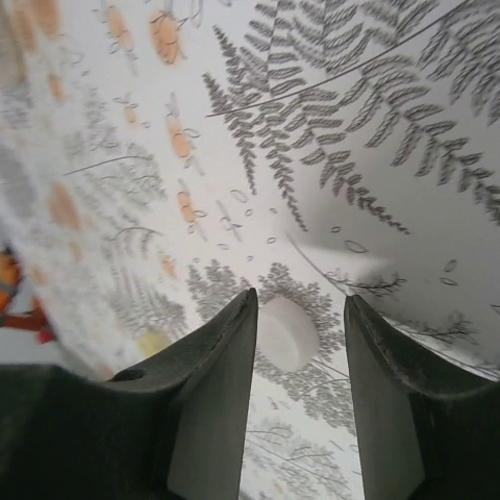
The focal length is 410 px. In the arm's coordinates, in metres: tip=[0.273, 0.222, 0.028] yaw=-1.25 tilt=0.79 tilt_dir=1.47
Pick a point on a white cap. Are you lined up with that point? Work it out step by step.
White cap: at (284, 331)
Spot straight below the gripper: (328, 281)
Gap right in the picture ≈ -0.019 m
Gap up in the picture ≈ -0.035 m
Picture right, in the arm's axes = (cos(yaw), sin(yaw)) = (cos(-1.25), sin(-1.25)) = (0.315, -0.949)
Picture up, in the arm's axes = (-sin(yaw), cos(yaw)) = (0.949, 0.315)
Move = gap right × picture right + gap up × picture up = -0.019 × (0.315, -0.949) + (-0.035) × (0.949, 0.315) = (-0.039, 0.007) m
Target = tip + move = (0.273, 0.222) + (-0.039, 0.007) = (0.234, 0.229) m
Length of the move = √((-0.039)² + 0.007²) = 0.040 m
Lined up (within 0.02 m)? 0.040 ≥ 0.02, so no
